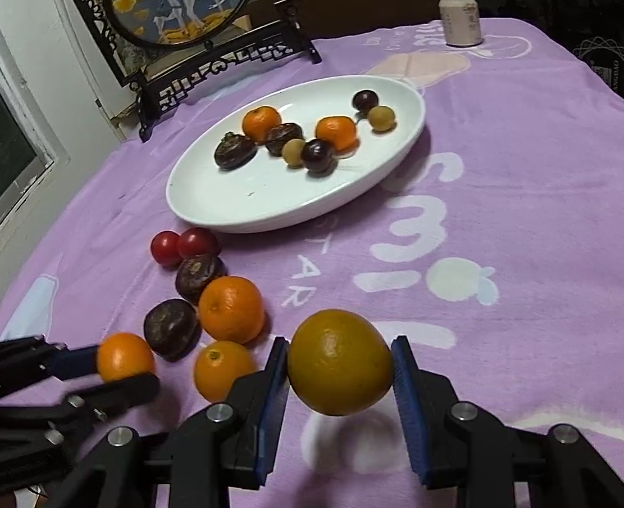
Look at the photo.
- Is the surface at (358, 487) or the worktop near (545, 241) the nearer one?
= surface at (358, 487)
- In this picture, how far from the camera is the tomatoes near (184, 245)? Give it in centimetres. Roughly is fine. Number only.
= 26
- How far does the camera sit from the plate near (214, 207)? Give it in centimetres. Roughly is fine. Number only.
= 31
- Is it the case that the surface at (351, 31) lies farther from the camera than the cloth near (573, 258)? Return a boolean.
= True
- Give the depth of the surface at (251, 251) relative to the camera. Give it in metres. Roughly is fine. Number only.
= 0.26
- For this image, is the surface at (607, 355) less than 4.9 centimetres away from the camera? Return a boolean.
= False
